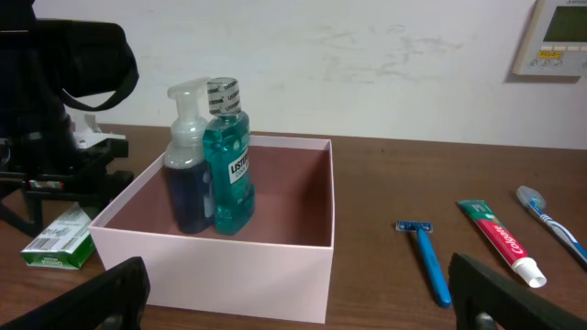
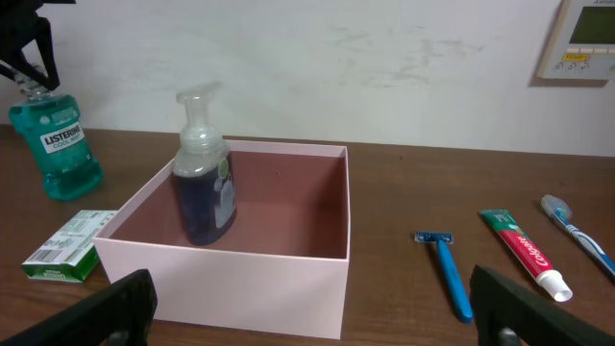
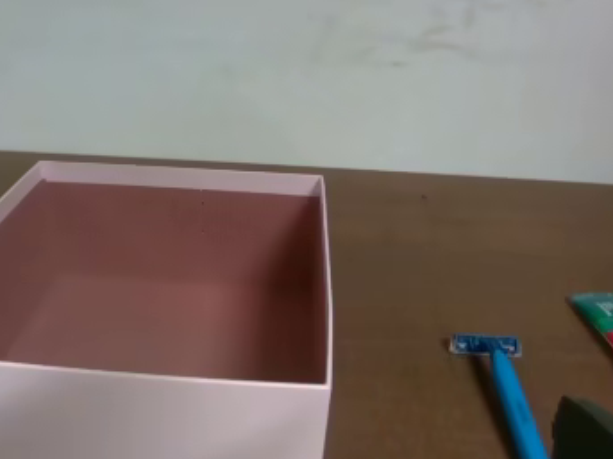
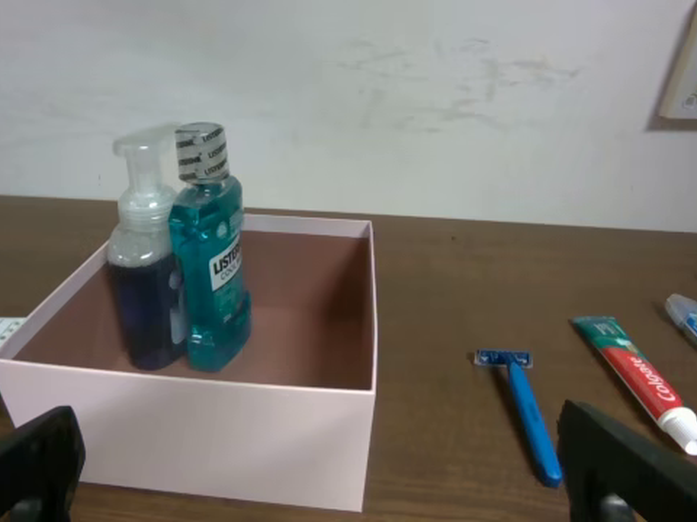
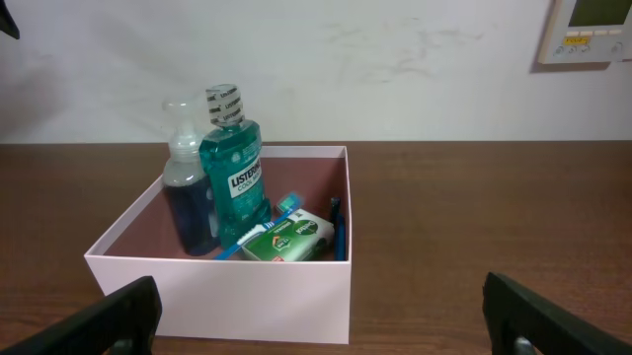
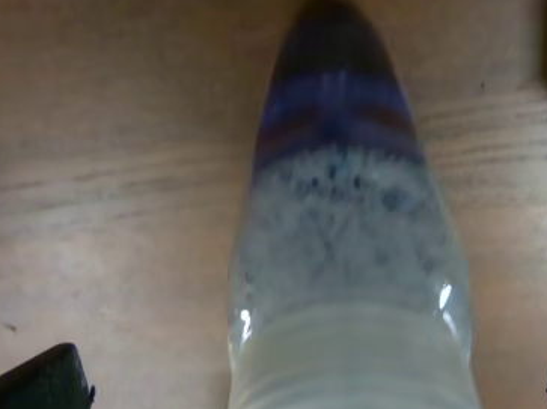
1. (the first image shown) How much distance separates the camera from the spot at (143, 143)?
around 583 mm
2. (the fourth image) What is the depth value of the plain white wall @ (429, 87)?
around 556 mm
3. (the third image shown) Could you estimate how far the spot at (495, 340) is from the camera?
around 379 mm
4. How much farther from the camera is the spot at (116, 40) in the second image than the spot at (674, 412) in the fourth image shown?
259 mm
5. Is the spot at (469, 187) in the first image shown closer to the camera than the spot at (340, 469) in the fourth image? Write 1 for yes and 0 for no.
0
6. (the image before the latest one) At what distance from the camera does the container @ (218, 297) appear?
around 236 mm
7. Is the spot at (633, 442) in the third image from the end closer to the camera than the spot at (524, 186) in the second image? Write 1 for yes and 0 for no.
1
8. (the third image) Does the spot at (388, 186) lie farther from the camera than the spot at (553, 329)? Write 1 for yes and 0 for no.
1
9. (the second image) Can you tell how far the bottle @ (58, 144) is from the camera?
around 405 mm
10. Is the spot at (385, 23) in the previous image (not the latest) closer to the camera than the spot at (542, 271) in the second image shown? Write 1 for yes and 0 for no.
0
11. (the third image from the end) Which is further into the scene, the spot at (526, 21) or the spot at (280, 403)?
the spot at (526, 21)
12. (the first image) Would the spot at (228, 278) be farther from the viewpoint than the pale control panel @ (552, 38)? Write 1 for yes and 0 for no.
0
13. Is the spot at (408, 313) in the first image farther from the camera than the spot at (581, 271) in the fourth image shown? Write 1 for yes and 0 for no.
0
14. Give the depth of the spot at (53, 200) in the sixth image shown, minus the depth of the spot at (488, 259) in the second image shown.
-134 mm
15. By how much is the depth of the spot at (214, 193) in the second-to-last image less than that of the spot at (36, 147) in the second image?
76 mm
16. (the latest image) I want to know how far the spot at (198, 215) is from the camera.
around 209 mm
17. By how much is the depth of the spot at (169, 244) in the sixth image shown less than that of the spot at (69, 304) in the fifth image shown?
86 mm
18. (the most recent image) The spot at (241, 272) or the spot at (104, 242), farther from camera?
the spot at (104, 242)
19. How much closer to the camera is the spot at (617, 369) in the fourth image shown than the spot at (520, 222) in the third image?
182 mm
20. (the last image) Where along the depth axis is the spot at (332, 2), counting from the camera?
around 155 mm
